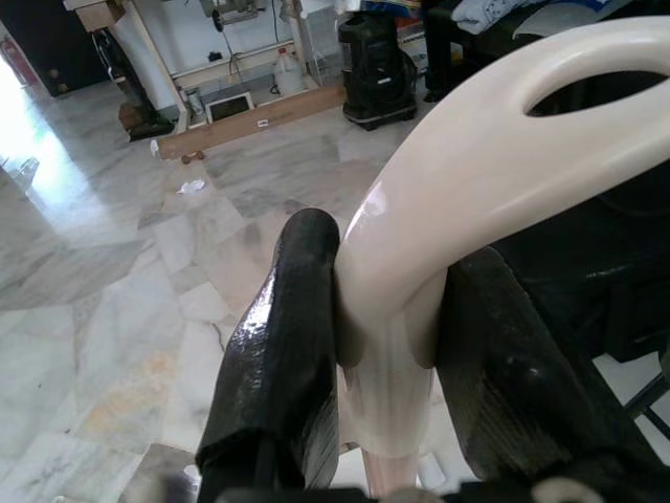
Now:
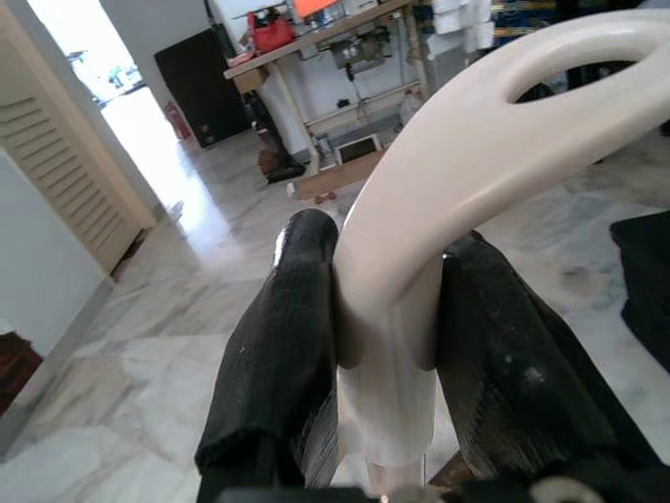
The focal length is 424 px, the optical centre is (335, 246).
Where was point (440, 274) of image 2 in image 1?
on the gripper
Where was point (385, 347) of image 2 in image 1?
on the gripper
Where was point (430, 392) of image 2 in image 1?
on the gripper
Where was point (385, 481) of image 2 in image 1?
on the gripper
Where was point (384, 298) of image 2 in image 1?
moved
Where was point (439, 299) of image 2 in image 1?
on the gripper
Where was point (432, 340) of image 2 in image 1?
on the gripper
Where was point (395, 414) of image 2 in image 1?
on the gripper
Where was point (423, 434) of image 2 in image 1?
on the gripper
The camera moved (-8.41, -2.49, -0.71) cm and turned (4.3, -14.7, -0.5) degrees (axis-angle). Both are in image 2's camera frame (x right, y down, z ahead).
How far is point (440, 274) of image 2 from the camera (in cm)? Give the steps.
Same point in image 1: it moves with the camera, so can't triangulate
Estimated depth ~ 7.2 cm
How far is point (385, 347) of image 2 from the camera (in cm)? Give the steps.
Same point in image 1: it moves with the camera, so can't triangulate
Estimated depth ~ 7.5 cm
